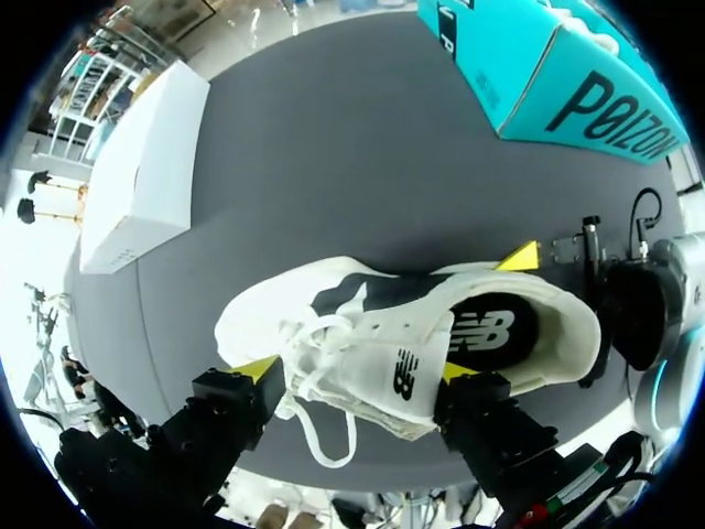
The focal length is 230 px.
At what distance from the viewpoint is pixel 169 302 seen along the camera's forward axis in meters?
0.264

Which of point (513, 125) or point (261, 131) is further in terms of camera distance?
point (261, 131)

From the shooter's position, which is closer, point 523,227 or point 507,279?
point 507,279

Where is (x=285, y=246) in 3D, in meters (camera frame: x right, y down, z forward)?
(-0.066, -0.024, 0.221)

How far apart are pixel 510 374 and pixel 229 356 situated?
0.741 feet

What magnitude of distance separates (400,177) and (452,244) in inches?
2.98

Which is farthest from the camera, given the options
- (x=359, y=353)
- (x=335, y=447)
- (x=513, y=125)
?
(x=335, y=447)

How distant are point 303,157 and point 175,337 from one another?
0.308 m

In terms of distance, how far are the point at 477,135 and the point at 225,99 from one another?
35.6 centimetres

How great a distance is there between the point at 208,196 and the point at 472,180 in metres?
0.301

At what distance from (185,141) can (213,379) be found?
1.112ft

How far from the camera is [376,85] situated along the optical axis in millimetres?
202

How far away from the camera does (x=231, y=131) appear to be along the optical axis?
9.47 inches

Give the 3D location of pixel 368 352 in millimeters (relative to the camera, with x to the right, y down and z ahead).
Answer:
(7, 38, 105)

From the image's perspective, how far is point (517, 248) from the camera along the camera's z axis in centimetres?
17.6

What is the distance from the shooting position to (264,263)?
8.89 inches

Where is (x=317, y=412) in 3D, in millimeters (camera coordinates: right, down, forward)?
(-38, 153, 215)

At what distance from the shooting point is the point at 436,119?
0.190 m

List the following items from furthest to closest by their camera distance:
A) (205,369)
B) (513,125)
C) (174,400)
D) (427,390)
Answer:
(174,400)
(205,369)
(513,125)
(427,390)

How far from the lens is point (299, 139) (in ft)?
0.720

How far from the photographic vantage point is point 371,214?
204mm

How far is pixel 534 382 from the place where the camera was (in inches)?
3.86

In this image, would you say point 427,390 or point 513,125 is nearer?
point 427,390
